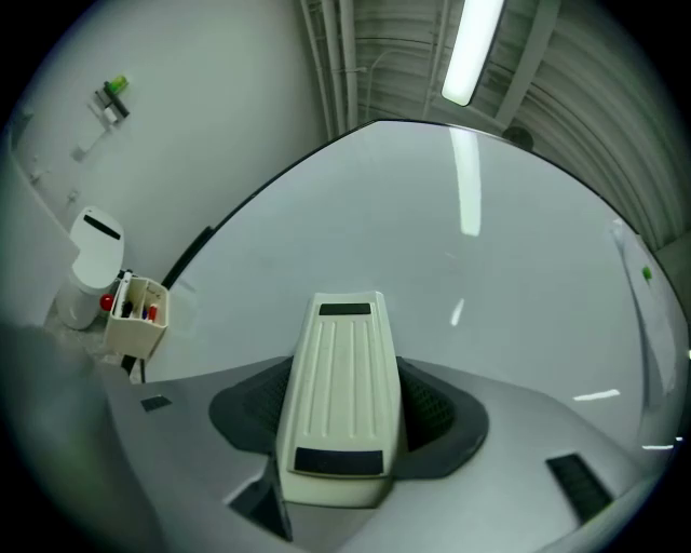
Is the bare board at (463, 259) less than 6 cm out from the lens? No
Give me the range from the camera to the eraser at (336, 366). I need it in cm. 7.4 cm
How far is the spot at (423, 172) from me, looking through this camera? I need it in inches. 7.9 in
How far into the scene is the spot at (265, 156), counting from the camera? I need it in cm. 134.8 cm
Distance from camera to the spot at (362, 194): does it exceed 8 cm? Yes
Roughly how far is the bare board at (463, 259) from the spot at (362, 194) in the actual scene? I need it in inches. 5.8 in
